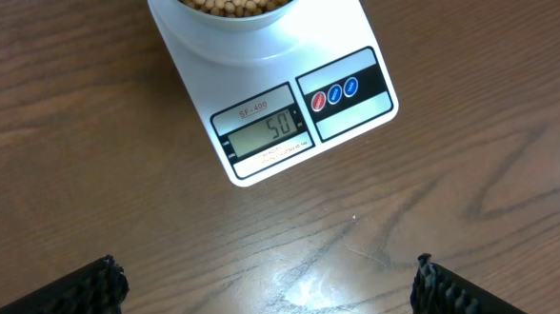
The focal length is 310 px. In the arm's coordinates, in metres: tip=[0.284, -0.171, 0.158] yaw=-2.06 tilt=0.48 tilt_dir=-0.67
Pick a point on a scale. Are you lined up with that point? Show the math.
Scale: at (289, 81)
Where the gripper would land: (251, 215)
Gap right in the image ≈ 0.026 m
Gap up in the image ≈ 0.106 m
Image right, in the arm's axes = (cos(yaw), sin(yaw)) = (cos(-2.06), sin(-2.06)) = (-0.470, -0.883)
Image up, in the arm's axes = (-sin(yaw), cos(yaw)) = (0.883, -0.470)
Move = gap right × image right + gap up × image up = 0.026 × (-0.470, -0.883) + 0.106 × (0.883, -0.470) = (0.081, -0.073) m
New position = tip + move = (0.284, -0.171) + (0.081, -0.073) = (0.365, -0.244) m
Distance to move = √(0.081² + (-0.073)²) = 0.109 m
Lined up (within 0.02 m)? 0.109 ≥ 0.02, so no
